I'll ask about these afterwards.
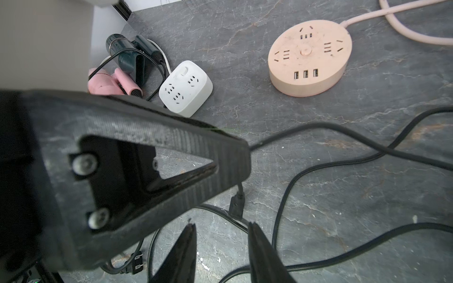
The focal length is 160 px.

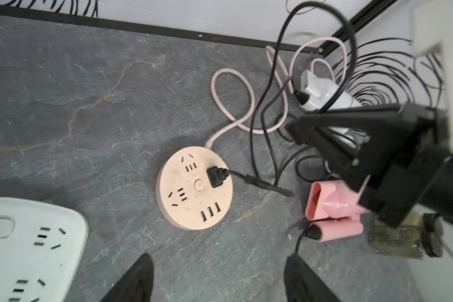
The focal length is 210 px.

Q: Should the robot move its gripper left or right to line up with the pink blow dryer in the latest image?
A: right
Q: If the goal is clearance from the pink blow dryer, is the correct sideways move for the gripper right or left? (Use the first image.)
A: right
